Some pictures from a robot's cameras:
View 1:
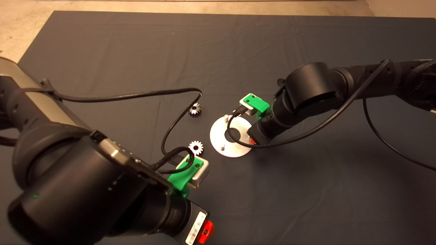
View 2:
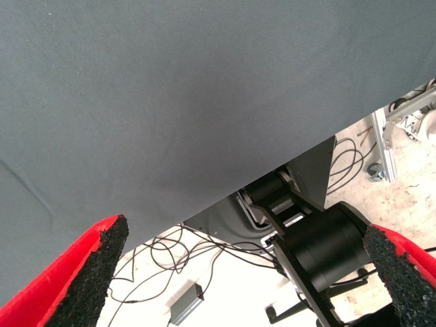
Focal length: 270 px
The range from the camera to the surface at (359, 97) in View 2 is 23.6 centimeters.
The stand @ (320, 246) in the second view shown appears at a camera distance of 49.1 centimeters.
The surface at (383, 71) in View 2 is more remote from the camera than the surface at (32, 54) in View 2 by 6.2 centimeters.
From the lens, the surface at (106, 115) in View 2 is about 19.4 centimeters away.
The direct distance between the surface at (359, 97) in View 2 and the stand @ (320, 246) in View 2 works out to 33.7 centimeters.
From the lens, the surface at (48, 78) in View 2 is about 17.6 centimeters away.
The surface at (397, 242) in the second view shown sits 8.1 centimeters from the camera.
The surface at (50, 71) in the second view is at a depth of 17.5 centimeters.
